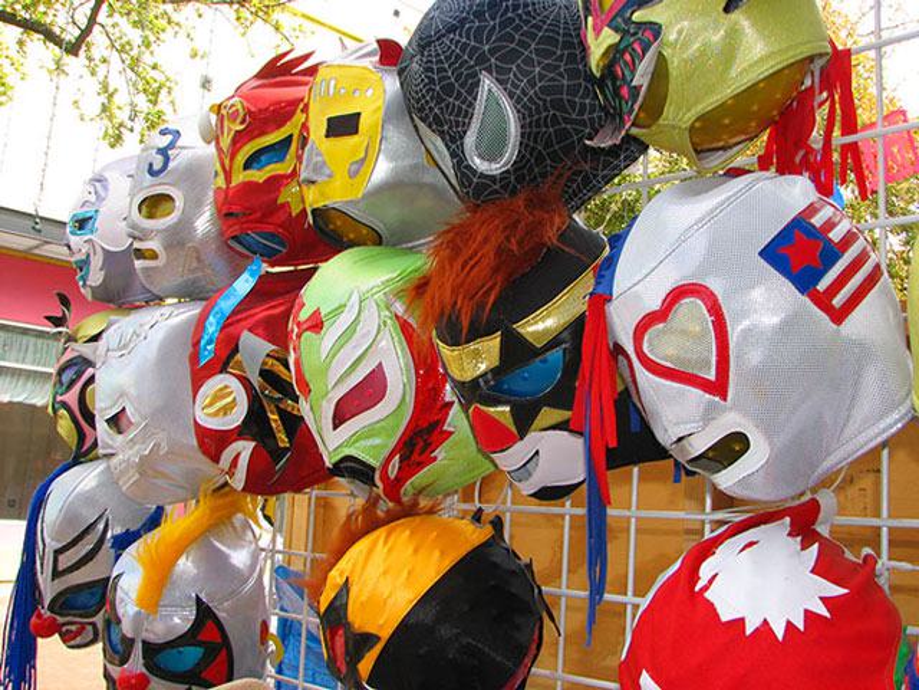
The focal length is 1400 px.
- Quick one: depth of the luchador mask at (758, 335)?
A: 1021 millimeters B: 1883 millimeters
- A
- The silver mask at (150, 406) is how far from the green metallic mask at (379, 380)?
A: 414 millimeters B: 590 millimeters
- A
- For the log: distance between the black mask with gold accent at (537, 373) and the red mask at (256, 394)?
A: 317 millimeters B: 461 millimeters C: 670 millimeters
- B
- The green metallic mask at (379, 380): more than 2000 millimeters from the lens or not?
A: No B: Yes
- A
